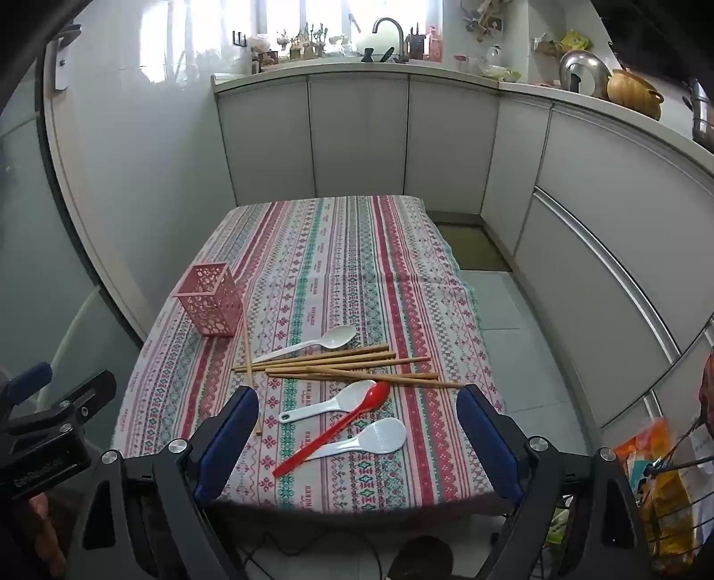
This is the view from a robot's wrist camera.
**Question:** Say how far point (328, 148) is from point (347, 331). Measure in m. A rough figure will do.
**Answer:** Straight line: 0.96 m.

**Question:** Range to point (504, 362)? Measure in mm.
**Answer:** Its depth is about 751 mm.

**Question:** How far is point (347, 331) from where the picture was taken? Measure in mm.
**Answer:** That's 414 mm.

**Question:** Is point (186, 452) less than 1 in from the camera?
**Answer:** no

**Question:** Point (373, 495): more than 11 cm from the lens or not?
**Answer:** yes

